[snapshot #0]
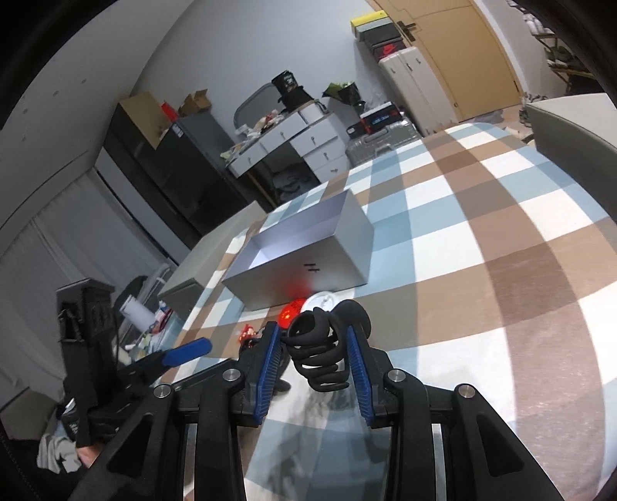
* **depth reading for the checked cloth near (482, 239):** 17 centimetres.
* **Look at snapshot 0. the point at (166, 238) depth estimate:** 273 centimetres.
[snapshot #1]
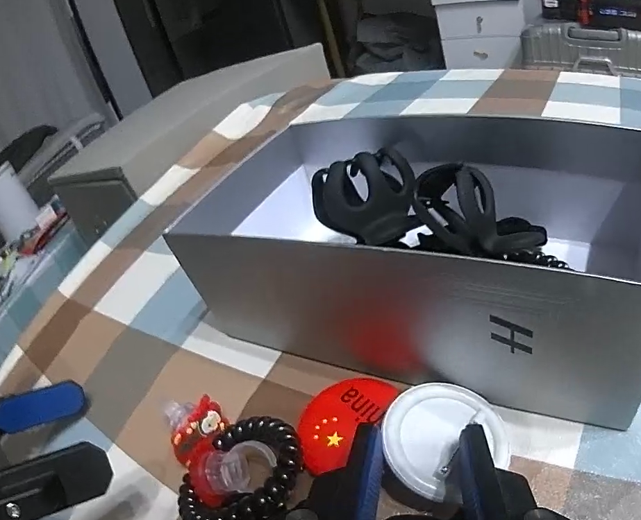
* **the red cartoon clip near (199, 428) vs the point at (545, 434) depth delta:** 4 centimetres.
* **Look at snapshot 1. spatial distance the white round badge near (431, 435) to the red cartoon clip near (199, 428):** 9 centimetres.
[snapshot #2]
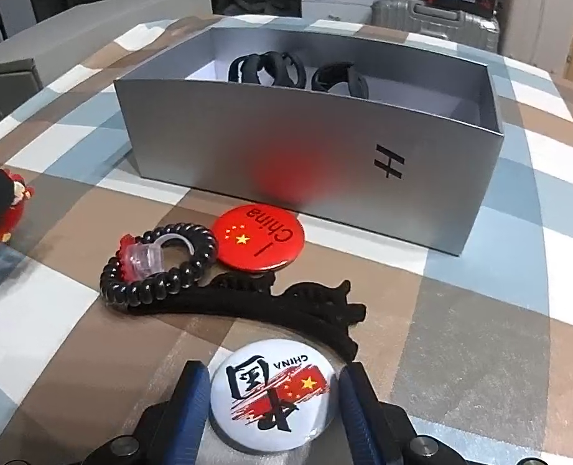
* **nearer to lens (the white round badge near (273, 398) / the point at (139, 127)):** The white round badge near (273, 398).
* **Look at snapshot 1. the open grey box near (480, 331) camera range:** 11 centimetres.
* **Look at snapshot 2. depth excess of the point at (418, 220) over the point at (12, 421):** 5 centimetres.
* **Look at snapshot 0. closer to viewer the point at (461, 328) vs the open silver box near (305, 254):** The point at (461, 328).
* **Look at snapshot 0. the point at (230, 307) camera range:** 38 centimetres.
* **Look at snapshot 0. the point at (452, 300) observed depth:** 16 centimetres.
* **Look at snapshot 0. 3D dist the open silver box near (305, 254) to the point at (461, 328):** 15 centimetres.
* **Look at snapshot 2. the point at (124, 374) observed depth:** 13 centimetres.
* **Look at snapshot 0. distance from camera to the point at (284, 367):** 21 centimetres.
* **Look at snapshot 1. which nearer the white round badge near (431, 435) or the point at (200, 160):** The white round badge near (431, 435).
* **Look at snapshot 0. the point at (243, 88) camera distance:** 168 centimetres.
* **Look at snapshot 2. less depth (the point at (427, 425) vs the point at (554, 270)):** The point at (427, 425).
